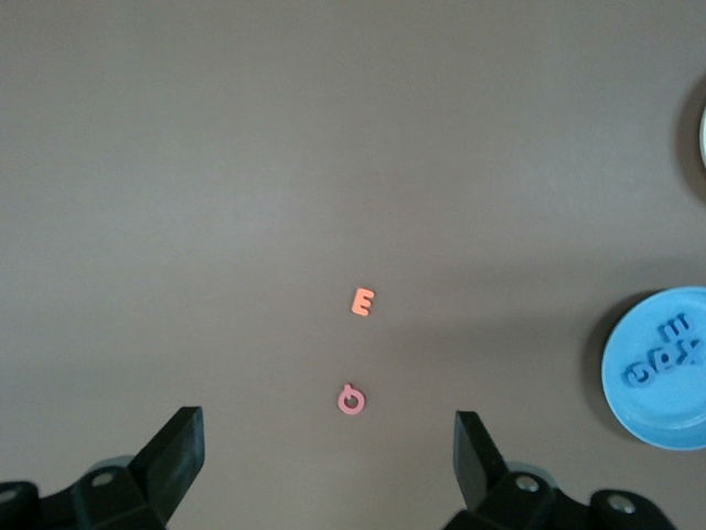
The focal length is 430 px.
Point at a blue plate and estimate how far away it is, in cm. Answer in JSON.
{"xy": [655, 348], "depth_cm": 52.5}
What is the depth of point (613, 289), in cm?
52.6
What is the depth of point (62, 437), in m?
0.554
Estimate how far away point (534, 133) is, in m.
0.513
